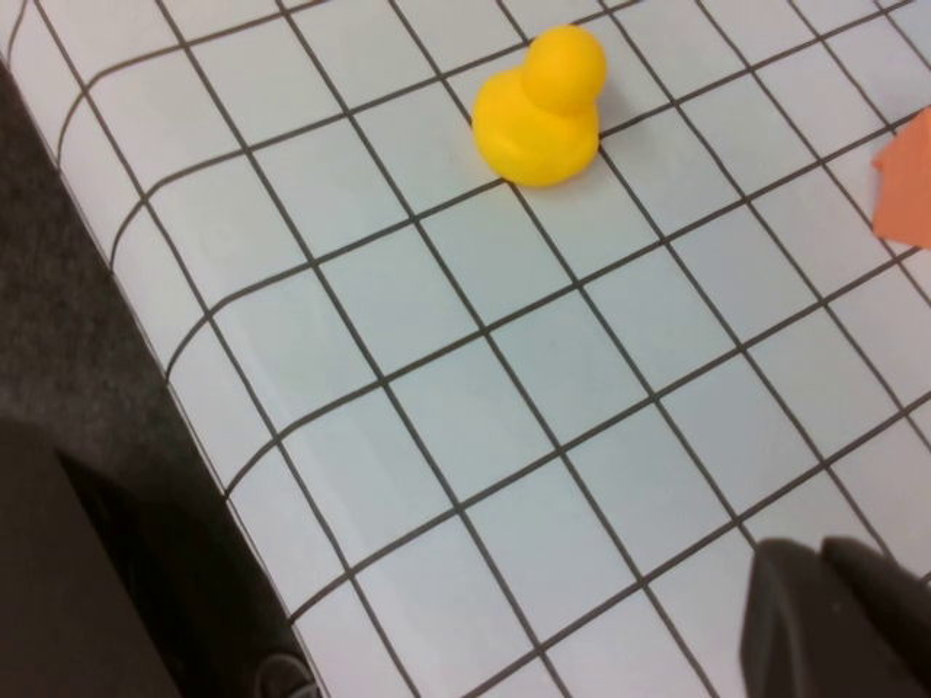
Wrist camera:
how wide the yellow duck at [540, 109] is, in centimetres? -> 4.4 centimetres or so.
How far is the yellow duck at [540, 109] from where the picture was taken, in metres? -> 0.306 metres, roughly.
